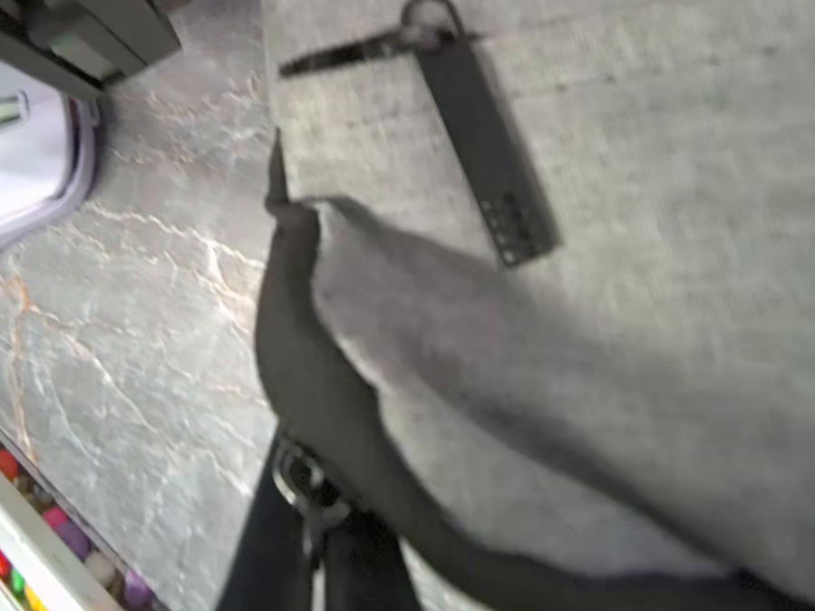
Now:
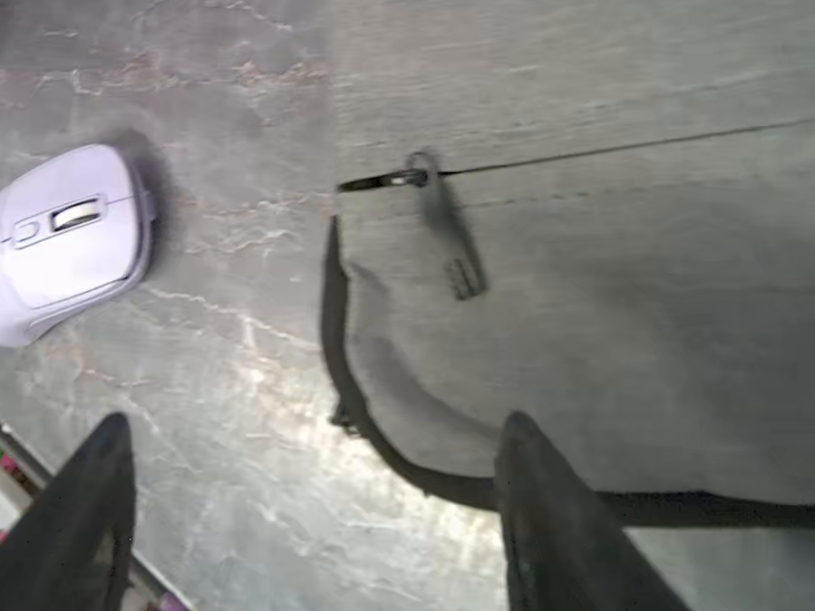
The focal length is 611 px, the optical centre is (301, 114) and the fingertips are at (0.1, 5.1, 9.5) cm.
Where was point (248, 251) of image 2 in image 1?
[211, 158]
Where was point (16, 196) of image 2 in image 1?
out of view
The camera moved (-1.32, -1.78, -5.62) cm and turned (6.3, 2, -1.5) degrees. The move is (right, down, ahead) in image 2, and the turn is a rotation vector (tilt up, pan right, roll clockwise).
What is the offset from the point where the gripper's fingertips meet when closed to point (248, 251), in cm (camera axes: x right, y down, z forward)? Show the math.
Same point in image 1: (211, 158)
Lens distortion: small
Without the rotation = (211, 158) rotated by (-6.3, -2, 1.5) degrees = (186, 224)
Parallax in x = 186 - 248 = -62 px
Pixels from centre = 186 - 301 = -115 px
Depth = (focal length * move right - pixels from centre * move ahead) / parallax = (611 * (-1.32) - (-115) * (-5.62)) / (-62) = (-806.52 - 646.3) / (-62) = -1452.82 / (-62) = 23.4 cm
Right of the camera ≈ -2.0 cm
Down from the camera ≈ 4.9 cm
Offset = (right, down, depth) - fingertips = (-2.0, 4.9, 23.4) - (0.1, 5.1, 9.5) = (-2.1, -0.2, 13.9) cm
Between the fingers? no
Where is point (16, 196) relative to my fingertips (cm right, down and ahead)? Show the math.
Same point in image 1: out of view, so can't triangulate
Estimated depth ≈ 24.9 cm
Right of the camera ≈ -11.6 cm
Down from the camera ≈ 3.1 cm
Offset = (right, down, depth) - fingertips = (-11.6, 3.1, 24.9) - (0.1, 5.1, 9.5) = (-11.7, -2.0, 15.4) cm
Between the fingers? no
